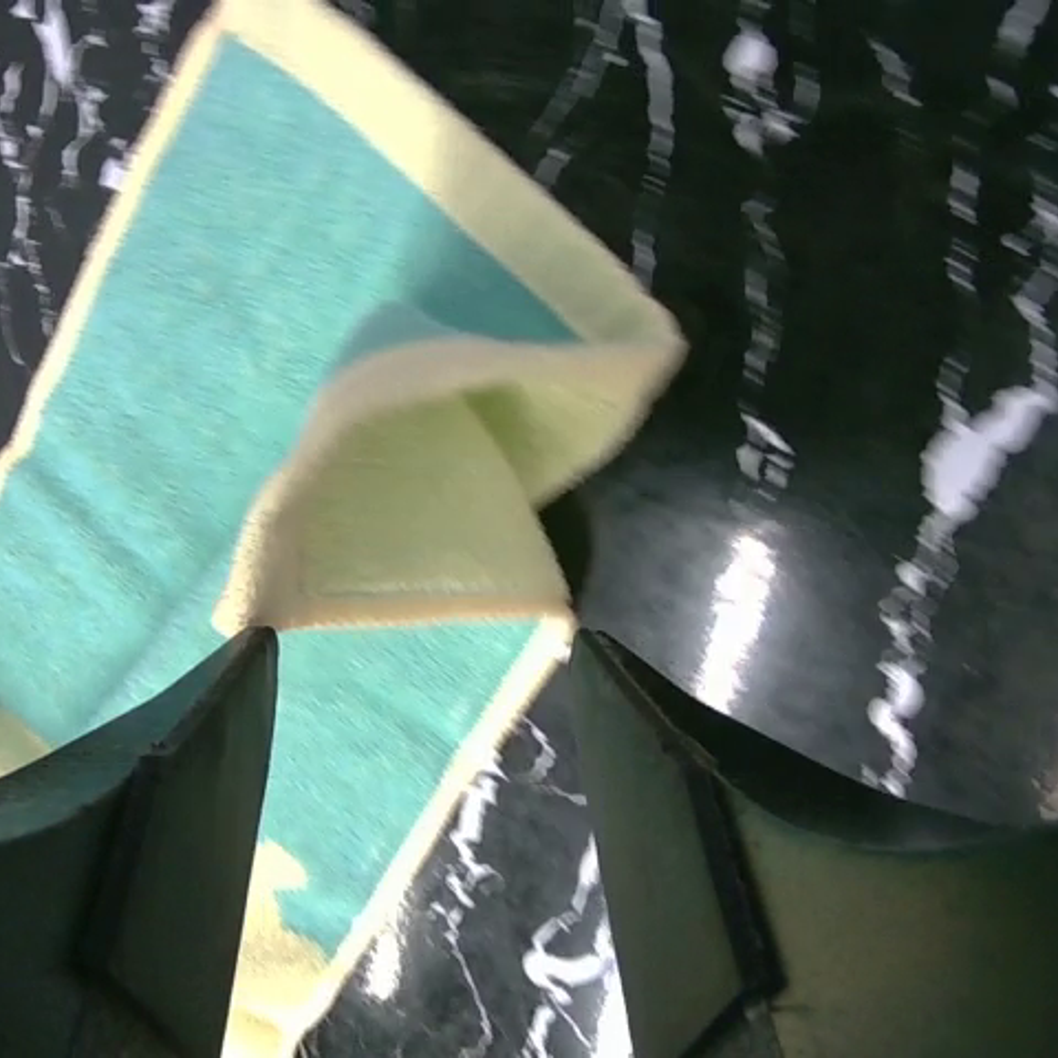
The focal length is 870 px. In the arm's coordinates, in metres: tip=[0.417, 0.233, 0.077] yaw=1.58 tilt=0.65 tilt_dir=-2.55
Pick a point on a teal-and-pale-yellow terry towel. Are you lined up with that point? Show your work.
Teal-and-pale-yellow terry towel: at (318, 210)
Going straight down, the gripper lands at: (470, 597)
Error right in the picture ≈ -0.049 m
Error up in the picture ≈ 0.072 m
Picture right, in the arm's axes = (cos(yaw), sin(yaw)) = (cos(1.58), sin(1.58)) = (-0.009, 1.000)
Picture up, in the arm's axes = (-sin(yaw), cos(yaw)) = (-1.000, -0.009)
Move = error right × picture right + error up × picture up = -0.049 × (-0.009, 1.000) + 0.072 × (-1.000, -0.009) = (-0.072, -0.050) m
Goal = tip + move = (0.417, 0.233) + (-0.072, -0.050) = (0.345, 0.183) m
Length of the move = √((-0.072)² + (-0.050)²) = 0.088 m
Lined up (within 0.02 m)? 0.088 ≥ 0.02, so no
